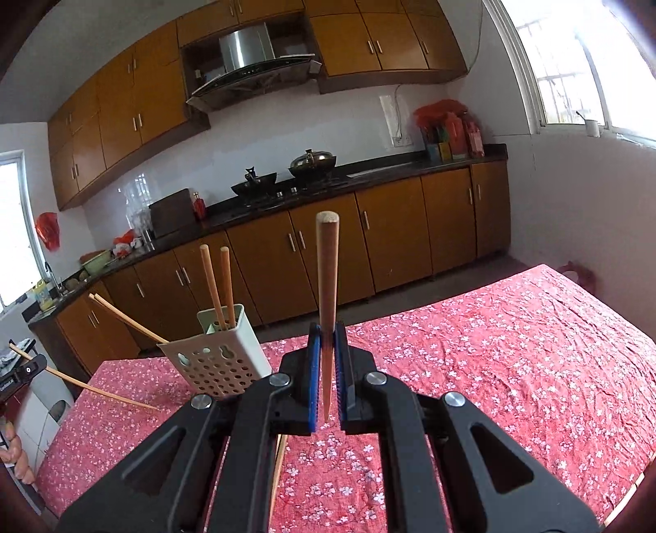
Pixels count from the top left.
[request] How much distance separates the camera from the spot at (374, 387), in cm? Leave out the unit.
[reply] 6.8
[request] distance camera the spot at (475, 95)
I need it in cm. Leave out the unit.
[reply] 136.0
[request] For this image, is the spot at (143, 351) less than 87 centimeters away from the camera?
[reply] no
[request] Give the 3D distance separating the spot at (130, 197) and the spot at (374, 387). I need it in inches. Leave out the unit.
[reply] 98.0
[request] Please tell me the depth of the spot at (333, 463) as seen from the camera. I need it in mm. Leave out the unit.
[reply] 225
